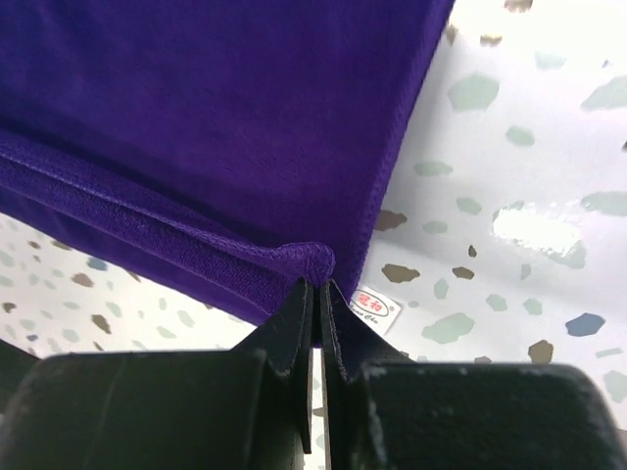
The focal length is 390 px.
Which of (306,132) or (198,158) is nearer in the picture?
(306,132)

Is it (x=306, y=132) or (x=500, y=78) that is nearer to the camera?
(x=500, y=78)

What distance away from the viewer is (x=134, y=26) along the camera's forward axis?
19.1 centimetres

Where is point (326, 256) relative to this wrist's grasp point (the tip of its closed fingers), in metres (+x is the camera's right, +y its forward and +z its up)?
(0.004, 0.006, 0.012)

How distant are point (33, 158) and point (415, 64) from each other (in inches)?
8.90

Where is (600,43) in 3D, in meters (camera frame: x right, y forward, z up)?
(0.103, 0.140, 0.073)

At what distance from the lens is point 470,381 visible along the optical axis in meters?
0.032

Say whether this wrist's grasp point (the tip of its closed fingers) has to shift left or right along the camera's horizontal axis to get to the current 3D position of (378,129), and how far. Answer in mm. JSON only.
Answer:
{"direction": "right", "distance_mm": 27}

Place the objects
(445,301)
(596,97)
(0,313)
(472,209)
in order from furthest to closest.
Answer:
(0,313) > (445,301) > (472,209) > (596,97)

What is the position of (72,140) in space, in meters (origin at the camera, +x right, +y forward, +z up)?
(-0.151, 0.231, 0.061)

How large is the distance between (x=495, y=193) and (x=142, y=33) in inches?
7.40

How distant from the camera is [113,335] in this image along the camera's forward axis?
0.306m

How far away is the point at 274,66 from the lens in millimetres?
178

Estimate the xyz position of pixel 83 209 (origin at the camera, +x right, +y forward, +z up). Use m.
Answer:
(-0.146, 0.235, 0.020)

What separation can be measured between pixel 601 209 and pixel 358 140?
0.108m

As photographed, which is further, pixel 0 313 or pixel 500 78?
pixel 0 313

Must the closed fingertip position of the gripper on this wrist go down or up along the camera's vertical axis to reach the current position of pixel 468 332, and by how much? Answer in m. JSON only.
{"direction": "down", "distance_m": 0.031}

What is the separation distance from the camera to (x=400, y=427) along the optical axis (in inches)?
1.18

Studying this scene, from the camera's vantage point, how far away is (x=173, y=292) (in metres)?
0.264

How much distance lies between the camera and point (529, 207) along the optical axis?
0.557 ft

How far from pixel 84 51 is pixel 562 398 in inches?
10.12

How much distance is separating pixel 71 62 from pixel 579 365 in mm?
314

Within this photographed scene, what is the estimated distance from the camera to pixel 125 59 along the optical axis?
200mm

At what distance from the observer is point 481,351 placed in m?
0.205

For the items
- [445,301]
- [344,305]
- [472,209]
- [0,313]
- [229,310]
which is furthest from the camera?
[0,313]

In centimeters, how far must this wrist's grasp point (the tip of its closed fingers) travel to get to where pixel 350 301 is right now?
6.6

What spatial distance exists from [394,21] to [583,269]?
136mm
